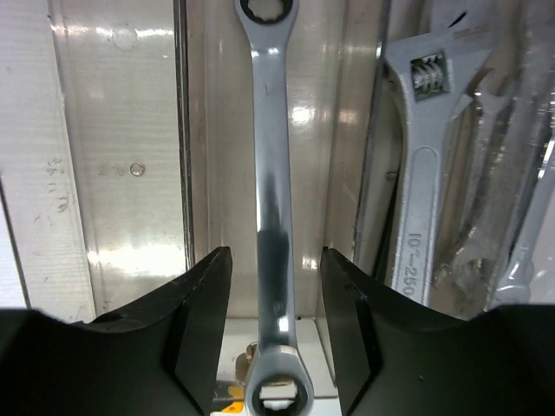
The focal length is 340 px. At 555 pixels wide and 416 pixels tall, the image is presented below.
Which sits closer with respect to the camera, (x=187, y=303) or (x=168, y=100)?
(x=187, y=303)

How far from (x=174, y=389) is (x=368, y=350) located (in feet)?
0.14

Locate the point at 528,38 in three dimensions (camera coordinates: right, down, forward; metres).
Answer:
(0.143, -0.095, 0.191)

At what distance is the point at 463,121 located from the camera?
0.685 ft

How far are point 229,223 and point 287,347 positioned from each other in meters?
0.09

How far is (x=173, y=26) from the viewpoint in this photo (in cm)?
17.8

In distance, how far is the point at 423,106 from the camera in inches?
6.76

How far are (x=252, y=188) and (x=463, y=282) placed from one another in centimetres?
16.2

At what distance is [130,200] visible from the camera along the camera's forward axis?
209 mm

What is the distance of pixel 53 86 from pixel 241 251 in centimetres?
14.4

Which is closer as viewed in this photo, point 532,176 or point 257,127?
point 257,127

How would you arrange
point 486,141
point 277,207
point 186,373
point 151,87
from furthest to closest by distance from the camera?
point 486,141, point 151,87, point 277,207, point 186,373

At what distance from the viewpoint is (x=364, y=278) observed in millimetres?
102

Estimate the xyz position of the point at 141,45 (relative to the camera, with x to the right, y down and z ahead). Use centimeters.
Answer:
(-7.1, -8.6, 18.0)

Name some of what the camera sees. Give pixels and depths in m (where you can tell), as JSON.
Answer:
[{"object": "ring wrench", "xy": [270, 156]}, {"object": "adjustable spanner", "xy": [421, 182], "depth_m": 0.177}]

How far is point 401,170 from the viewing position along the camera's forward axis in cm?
18.0

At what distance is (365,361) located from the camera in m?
0.07

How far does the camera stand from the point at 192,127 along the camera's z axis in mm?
197
